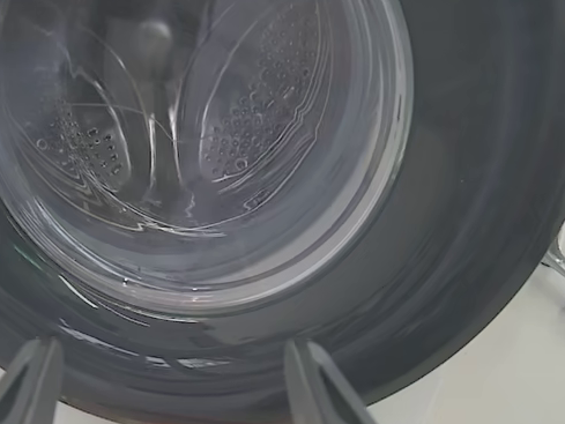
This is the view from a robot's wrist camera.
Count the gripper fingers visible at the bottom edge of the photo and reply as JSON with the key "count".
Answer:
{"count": 2}
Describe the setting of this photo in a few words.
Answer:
close up at a front-loading washing machine
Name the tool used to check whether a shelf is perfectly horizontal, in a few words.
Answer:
a spirit level
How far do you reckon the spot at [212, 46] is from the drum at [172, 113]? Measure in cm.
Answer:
6.0
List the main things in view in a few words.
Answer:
washing machine door, metal drum, gripper fingers
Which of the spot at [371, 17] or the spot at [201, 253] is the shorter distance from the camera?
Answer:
spot at [371, 17]
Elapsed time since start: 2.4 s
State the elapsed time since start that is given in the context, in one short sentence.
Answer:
The elapsed time since start is 2.4 s.
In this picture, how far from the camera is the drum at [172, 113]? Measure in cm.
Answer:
46.2
